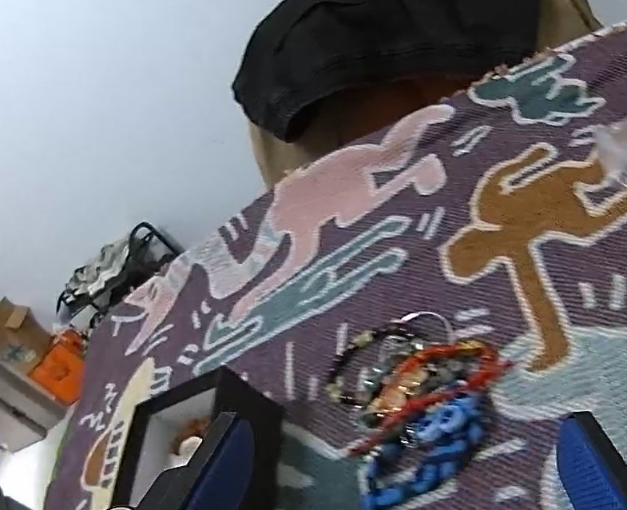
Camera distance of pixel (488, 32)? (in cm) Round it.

About 55 cm.

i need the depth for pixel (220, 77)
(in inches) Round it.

About 66 in.

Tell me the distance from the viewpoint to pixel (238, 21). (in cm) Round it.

About 155 cm.

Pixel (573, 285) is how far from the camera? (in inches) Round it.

About 10 in.

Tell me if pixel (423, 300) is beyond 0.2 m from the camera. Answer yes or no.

Yes.

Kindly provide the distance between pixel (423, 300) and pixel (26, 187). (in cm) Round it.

About 213 cm.

